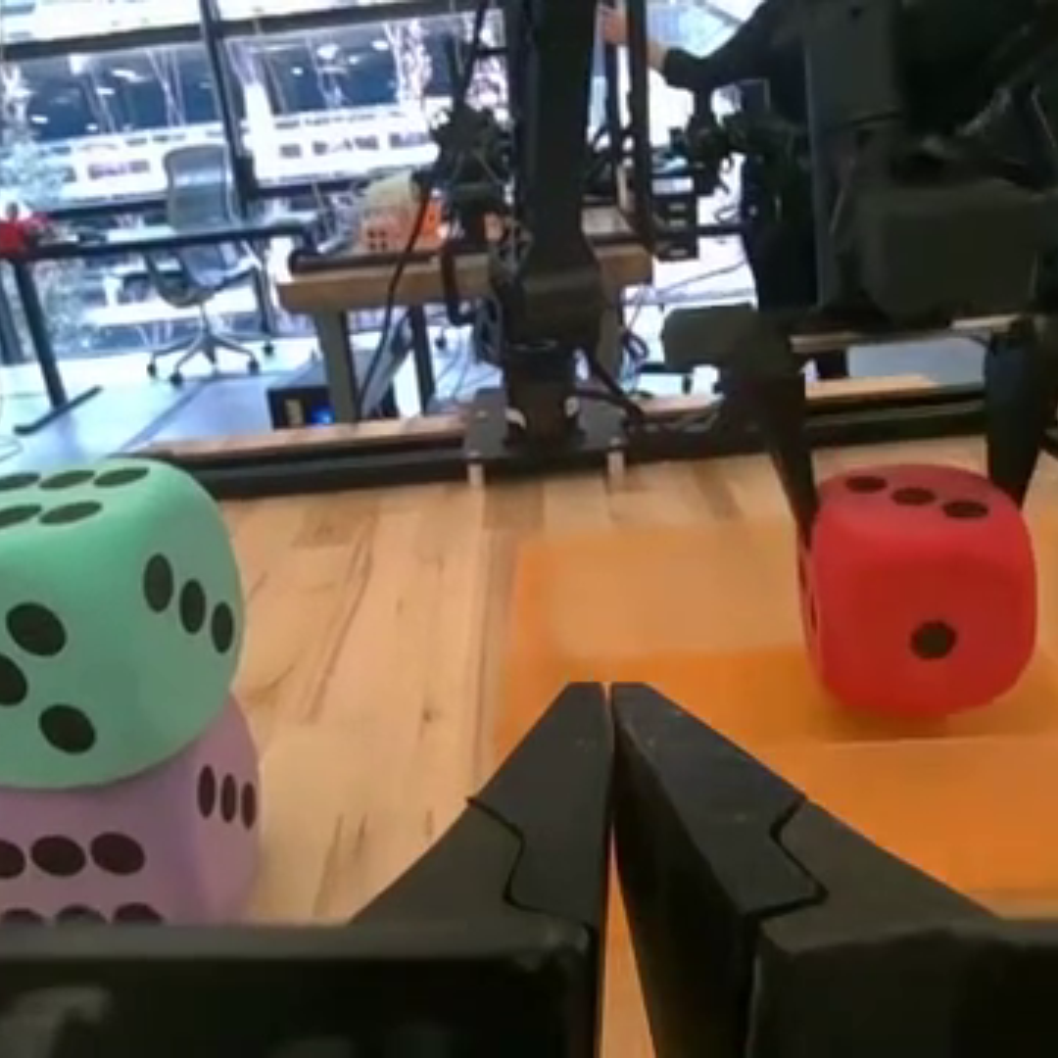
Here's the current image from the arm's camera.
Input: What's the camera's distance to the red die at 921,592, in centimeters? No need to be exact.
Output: About 35 centimeters
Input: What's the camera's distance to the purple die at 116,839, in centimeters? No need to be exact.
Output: About 30 centimeters
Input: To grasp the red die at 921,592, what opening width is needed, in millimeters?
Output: About 83 millimeters
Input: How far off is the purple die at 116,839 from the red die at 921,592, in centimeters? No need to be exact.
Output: About 29 centimeters
